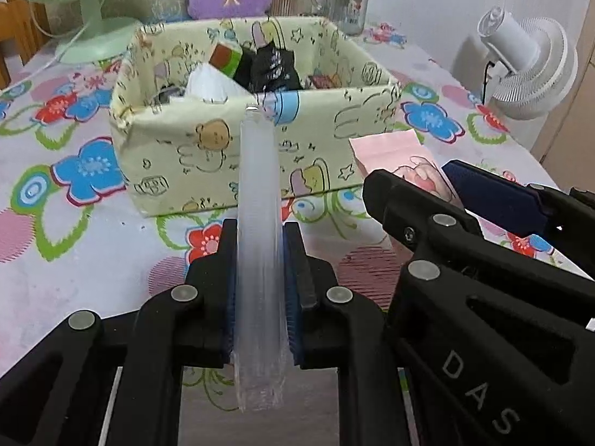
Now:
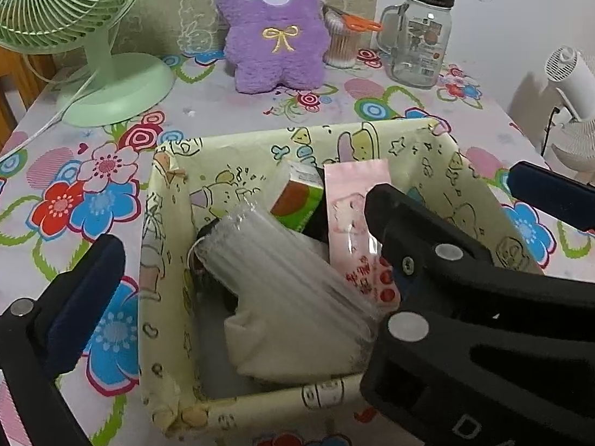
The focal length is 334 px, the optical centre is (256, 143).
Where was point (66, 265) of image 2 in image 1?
[61, 136]
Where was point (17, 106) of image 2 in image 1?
[14, 67]
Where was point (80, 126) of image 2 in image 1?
[74, 63]
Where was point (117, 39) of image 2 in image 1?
[105, 5]
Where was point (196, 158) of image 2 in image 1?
[159, 37]
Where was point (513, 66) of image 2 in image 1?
[450, 31]
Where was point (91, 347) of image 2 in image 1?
[73, 178]
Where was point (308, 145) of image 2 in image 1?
[231, 29]
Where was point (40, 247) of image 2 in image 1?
[41, 130]
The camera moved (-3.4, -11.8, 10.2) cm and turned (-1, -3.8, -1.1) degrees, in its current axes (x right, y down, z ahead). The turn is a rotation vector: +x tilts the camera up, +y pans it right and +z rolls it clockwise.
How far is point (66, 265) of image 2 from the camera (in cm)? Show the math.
Same point in image 1: (61, 136)
Lens distortion: too large to triangulate
Depth by eye ≈ 23.0 cm
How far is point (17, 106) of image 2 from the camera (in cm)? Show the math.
Same point in image 1: (14, 67)
Lens distortion: too large to triangulate
Depth by eye ≈ 53.2 cm
